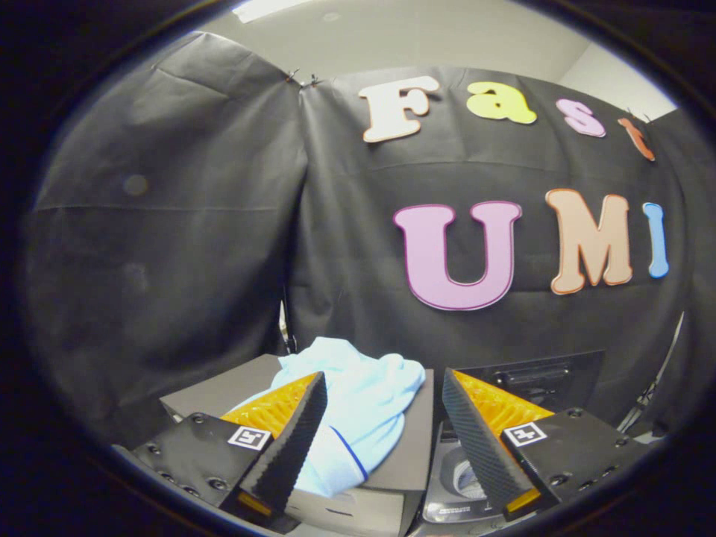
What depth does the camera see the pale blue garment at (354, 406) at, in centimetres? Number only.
24.7

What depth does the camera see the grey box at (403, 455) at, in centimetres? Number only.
16.4

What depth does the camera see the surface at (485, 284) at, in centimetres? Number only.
51.3

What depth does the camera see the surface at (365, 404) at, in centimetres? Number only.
25.0

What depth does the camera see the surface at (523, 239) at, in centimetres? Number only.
47.3

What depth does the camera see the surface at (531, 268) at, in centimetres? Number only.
46.9

